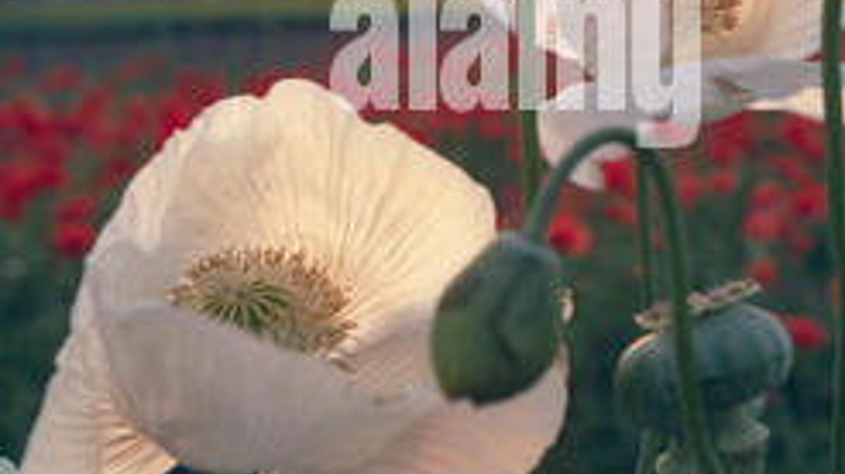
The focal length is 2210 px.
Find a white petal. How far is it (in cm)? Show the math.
Pixel: (297, 204)
Opposite edges: (125, 200), (492, 211)
Span in pixels = √((492 − 125)² + (211 − 200)²) = 367 px
Physical span ≈ 8.6 cm
Distance = focal length × physical span / span in pixels = 2210 × 8.6 / 367 = 51.8 cm
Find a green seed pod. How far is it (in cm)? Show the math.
Pixel: (719, 358)
Opposite edges: (616, 400), (781, 324)
Span in pixels = √((781 − 616)² + (400 − 324)²) = 182 px
Physical span ≈ 3.8 cm
Distance = focal length × physical span / span in pixels = 2210 × 3.8 / 182 = 46.1 cm
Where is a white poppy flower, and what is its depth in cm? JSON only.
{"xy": [290, 348], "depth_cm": 49.9}
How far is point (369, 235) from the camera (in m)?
0.52
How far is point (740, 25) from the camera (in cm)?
58.5
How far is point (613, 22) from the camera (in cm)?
53.6
